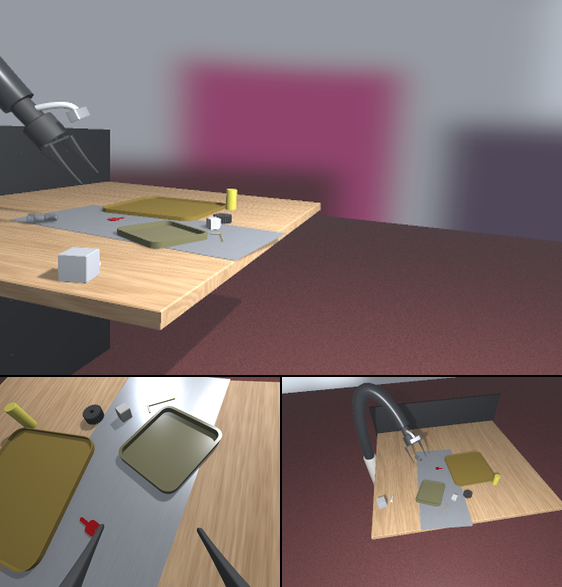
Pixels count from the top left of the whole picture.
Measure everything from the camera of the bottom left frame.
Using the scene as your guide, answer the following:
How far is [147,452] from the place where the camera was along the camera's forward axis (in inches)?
11.70

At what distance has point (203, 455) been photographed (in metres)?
0.26

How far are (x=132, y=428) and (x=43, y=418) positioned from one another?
0.28 meters

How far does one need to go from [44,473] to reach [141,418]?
26.1 centimetres

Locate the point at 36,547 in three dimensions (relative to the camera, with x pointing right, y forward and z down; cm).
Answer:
(-19.2, 26.2, 12.1)

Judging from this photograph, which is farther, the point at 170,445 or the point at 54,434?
the point at 54,434

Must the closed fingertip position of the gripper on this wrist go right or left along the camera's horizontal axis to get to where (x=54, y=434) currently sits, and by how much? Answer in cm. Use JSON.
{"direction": "left", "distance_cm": 23.5}

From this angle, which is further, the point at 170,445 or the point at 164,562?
the point at 170,445

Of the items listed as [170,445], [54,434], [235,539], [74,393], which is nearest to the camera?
[235,539]

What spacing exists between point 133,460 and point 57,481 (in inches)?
6.82

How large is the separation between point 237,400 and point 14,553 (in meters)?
0.55

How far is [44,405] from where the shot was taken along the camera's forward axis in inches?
17.33

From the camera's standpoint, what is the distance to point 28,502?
304mm

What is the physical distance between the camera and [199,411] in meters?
0.32

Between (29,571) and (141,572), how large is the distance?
20.1cm

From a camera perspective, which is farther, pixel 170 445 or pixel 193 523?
pixel 170 445

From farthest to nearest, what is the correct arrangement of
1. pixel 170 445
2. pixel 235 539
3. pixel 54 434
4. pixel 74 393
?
pixel 74 393, pixel 54 434, pixel 170 445, pixel 235 539

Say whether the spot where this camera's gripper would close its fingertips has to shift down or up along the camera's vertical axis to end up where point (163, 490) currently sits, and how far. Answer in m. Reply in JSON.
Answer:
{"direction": "up", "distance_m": 0.024}

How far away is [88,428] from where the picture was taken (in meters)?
0.36

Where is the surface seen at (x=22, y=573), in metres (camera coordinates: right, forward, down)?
(-0.208, 0.251, 0.162)

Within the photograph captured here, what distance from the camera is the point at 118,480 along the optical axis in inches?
11.32

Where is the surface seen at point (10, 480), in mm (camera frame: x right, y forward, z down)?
(-307, 338, -3)

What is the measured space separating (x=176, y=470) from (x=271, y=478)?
0.16 m

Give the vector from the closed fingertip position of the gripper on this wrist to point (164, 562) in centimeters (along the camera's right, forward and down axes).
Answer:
(2.9, 9.3, 8.4)

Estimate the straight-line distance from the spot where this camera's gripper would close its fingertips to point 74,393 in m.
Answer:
0.49

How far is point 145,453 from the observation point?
298mm

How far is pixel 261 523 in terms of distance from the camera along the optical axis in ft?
0.70
